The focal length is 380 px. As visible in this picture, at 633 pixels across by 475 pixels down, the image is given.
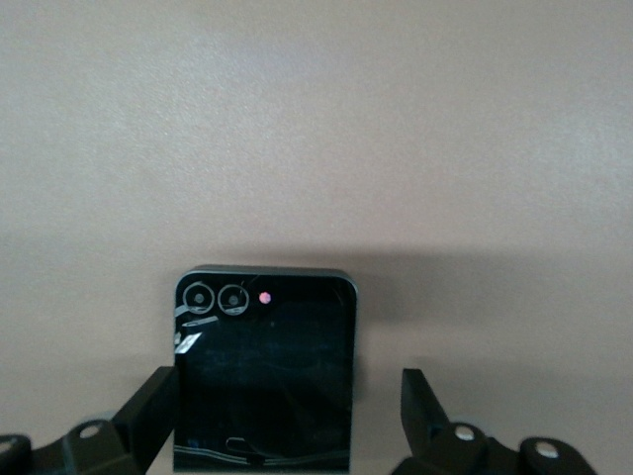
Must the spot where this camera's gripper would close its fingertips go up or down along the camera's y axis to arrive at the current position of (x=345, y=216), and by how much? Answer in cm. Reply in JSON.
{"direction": "up", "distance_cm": 6.9}

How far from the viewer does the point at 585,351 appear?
0.170 meters

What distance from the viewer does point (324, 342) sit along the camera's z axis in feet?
0.486

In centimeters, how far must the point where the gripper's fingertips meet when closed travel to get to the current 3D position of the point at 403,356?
4.8

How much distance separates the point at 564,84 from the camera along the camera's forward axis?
0.160m

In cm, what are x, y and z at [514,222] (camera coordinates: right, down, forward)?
(8.4, -0.7, 16.4)

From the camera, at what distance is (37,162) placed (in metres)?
0.154

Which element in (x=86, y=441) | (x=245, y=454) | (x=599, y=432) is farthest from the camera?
(x=599, y=432)

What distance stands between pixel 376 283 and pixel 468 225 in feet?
0.153

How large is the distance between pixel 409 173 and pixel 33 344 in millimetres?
174

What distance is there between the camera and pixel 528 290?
6.55 inches

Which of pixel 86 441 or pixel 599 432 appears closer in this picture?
pixel 86 441

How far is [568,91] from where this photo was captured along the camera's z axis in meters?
0.160

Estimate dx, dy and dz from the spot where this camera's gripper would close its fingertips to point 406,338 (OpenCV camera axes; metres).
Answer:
(0.049, -0.016, 0.002)

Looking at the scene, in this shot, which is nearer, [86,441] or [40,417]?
[86,441]

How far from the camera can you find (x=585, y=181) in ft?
0.537

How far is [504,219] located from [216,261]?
4.89 inches

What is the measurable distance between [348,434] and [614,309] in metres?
0.130

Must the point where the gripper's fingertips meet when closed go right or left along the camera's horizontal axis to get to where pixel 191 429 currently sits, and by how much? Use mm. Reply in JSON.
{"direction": "left", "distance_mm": 39}

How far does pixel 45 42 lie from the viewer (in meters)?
0.151

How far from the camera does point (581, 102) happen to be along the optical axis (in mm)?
161

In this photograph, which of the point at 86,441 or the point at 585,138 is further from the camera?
the point at 585,138

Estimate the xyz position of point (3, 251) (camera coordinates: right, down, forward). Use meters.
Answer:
(-0.130, 0.005, 0.156)

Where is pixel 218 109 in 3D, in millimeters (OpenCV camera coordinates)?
(-41, -53, 155)

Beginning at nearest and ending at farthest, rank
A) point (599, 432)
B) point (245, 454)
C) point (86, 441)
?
1. point (86, 441)
2. point (245, 454)
3. point (599, 432)

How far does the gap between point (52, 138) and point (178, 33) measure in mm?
66
